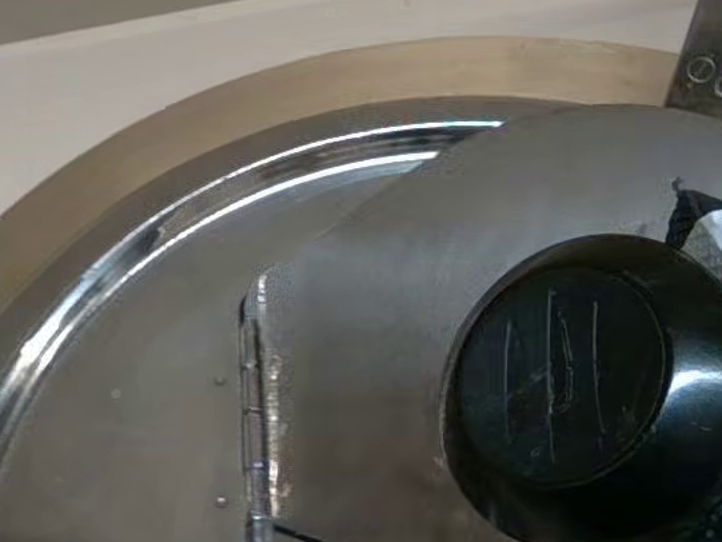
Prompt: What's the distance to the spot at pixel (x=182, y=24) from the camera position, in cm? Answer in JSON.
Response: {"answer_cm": 27.9}

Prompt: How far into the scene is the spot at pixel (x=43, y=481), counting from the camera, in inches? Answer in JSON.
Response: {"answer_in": 7.0}

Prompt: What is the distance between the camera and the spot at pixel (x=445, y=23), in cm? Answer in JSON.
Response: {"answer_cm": 27.4}

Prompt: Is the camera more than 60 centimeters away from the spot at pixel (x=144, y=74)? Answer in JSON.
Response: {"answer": false}

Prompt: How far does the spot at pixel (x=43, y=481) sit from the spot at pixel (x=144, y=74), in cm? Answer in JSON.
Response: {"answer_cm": 14.0}

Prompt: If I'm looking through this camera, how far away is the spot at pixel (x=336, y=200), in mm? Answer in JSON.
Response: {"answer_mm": 221}

